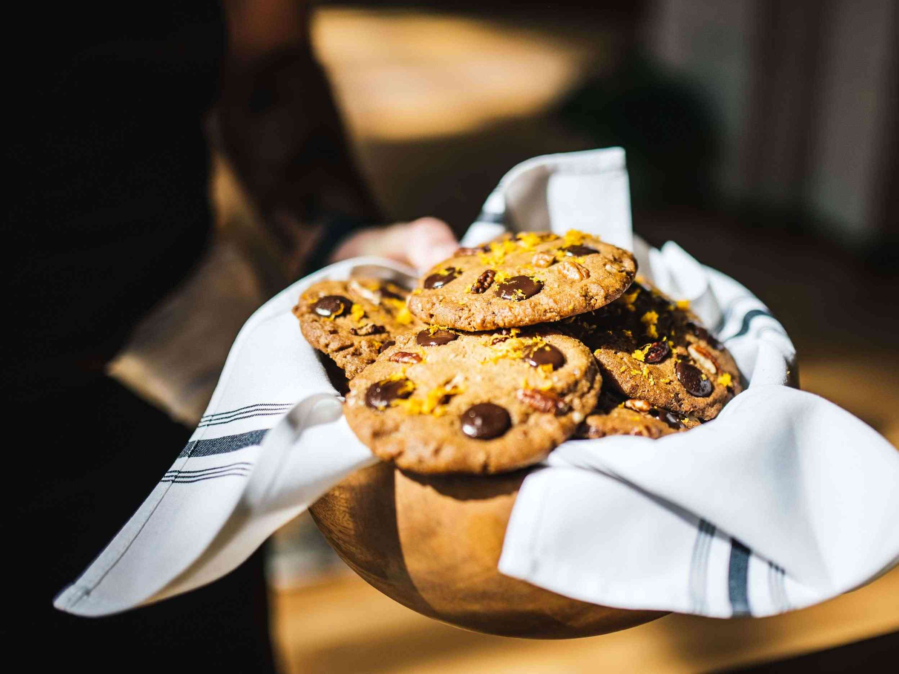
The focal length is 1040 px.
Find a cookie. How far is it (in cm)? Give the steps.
Pixel: (471, 398)
Opposite edges: (347, 415), (601, 384)
Apparent size = √((601 − 347)² + (415 − 384)²) = 256 px
Actual size ≈ 9.6 cm
Depth = focal length × actual size ÷ apparent size = 1040 × 9.6 ÷ 256 = 39.0 cm
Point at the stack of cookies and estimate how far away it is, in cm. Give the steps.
Pixel: (516, 354)
Opposite edges: (316, 348), (728, 354)
Apparent size = √((728 − 316)² + (354 − 348)²) = 412 px
Actual size ≈ 16.9 cm
Depth = focal length × actual size ÷ apparent size = 1040 × 16.9 ÷ 412 = 42.7 cm
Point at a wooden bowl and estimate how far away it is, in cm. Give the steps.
Pixel: (452, 552)
Opposite edges: (331, 491), (635, 624)
Apparent size = √((635 − 331)² + (624 − 491)²) = 332 px
Actual size ≈ 11.9 cm
Depth = focal length × actual size ÷ apparent size = 1040 × 11.9 ÷ 332 = 37.3 cm
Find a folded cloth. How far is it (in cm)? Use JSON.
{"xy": [588, 497], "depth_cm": 36.8}
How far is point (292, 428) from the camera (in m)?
0.391
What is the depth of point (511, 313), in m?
0.419
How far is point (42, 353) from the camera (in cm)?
58.3
